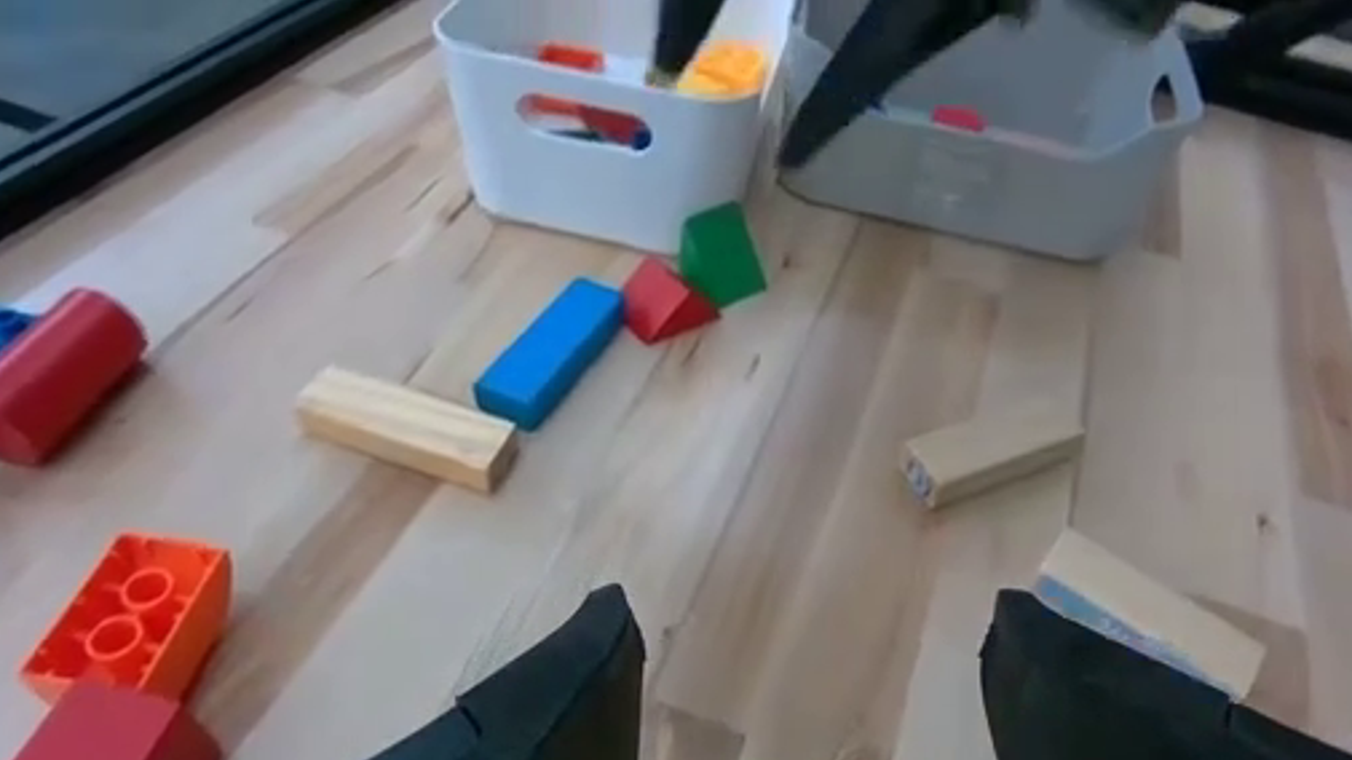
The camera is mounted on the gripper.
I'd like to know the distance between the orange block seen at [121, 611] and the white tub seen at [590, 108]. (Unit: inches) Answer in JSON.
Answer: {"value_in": 10.3}
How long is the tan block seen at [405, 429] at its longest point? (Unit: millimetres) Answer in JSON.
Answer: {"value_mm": 80}
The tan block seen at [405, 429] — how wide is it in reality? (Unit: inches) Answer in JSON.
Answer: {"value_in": 1.1}
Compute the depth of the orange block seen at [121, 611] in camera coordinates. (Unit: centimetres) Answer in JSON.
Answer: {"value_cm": 24.7}
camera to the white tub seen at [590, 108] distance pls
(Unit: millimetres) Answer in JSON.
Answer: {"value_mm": 372}
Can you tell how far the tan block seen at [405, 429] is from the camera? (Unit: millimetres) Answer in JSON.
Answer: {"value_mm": 303}
